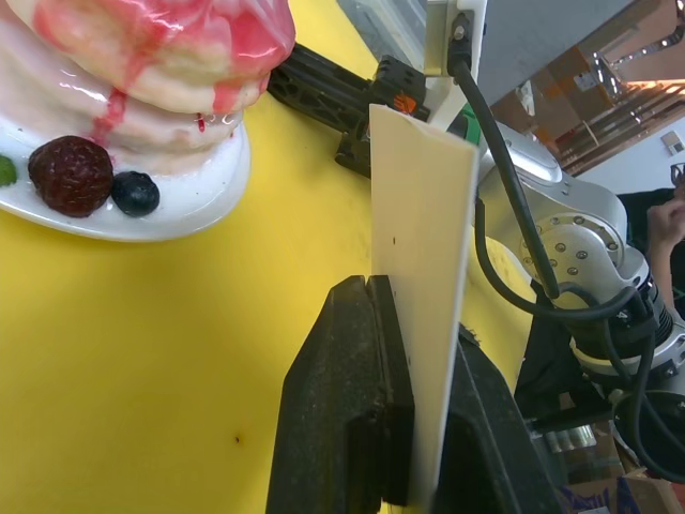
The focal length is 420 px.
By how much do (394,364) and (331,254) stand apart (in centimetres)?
15.1

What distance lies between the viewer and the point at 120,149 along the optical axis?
0.122 m

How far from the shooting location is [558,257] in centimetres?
24.4

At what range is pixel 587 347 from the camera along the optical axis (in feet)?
0.864

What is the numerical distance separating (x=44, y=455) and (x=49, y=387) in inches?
0.61

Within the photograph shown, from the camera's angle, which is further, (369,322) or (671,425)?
(671,425)

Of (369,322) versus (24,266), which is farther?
(24,266)

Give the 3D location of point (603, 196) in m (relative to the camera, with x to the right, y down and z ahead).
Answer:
(0.153, -0.034, 0.245)

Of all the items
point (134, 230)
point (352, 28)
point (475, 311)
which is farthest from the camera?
point (352, 28)

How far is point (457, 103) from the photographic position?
212 millimetres

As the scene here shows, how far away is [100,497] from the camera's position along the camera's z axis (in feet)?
0.327

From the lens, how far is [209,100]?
12.0 cm

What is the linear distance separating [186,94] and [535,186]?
19.9 centimetres

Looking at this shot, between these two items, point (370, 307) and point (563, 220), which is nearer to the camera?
point (370, 307)

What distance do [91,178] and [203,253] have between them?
0.183 ft

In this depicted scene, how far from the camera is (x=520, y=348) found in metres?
0.336

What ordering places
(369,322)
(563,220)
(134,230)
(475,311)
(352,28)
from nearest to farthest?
1. (369,322)
2. (134,230)
3. (563,220)
4. (475,311)
5. (352,28)

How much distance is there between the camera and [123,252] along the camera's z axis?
13.5cm

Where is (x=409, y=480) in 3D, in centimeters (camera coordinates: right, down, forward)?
(1.0, 3.4, 6.3)

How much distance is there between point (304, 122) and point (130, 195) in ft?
0.504

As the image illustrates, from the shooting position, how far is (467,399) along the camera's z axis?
60mm

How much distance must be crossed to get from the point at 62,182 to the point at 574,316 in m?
0.237

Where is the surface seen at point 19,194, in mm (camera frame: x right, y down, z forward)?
(-81, -15, 105)
